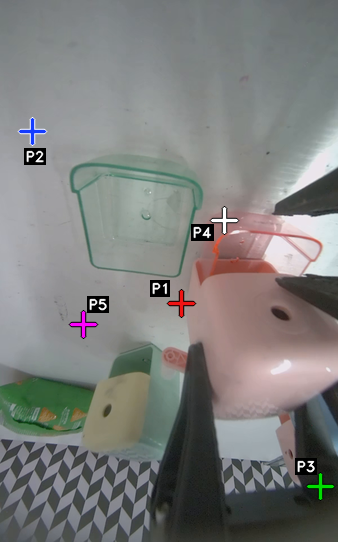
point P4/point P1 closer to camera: Point P4.
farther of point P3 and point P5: Point P5.
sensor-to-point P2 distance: 10.0 cm.
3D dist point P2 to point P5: 15.8 cm.
